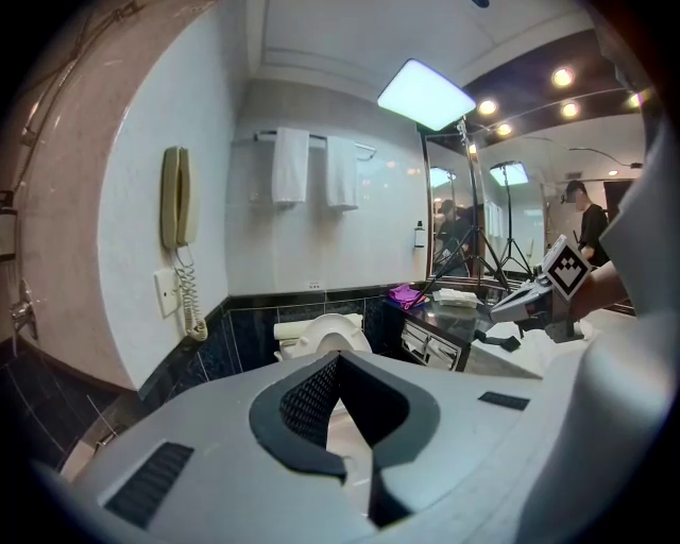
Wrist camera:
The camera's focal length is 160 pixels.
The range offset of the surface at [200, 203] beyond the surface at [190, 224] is 12.3 centimeters.
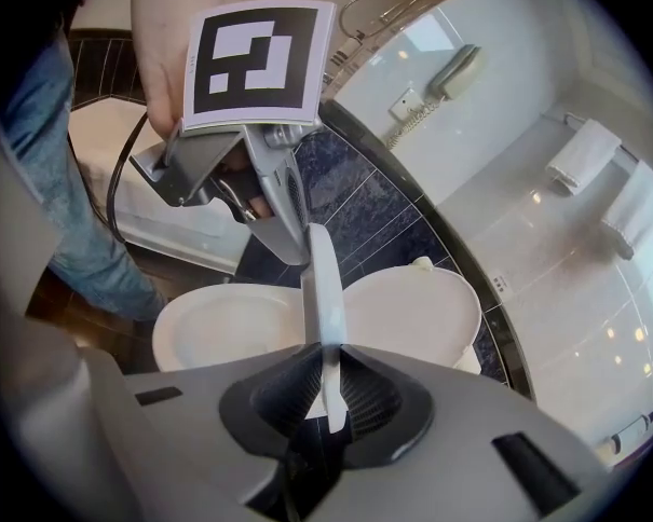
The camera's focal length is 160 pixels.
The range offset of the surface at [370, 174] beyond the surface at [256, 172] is 40.3 centimeters.
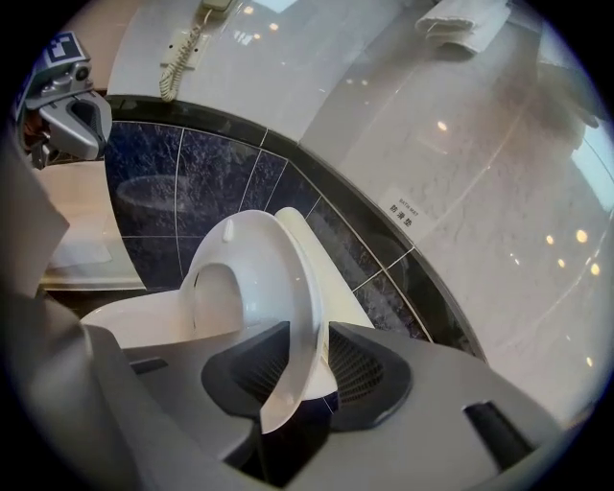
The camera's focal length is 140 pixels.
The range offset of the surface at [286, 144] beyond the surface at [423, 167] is 22.0 centimeters.
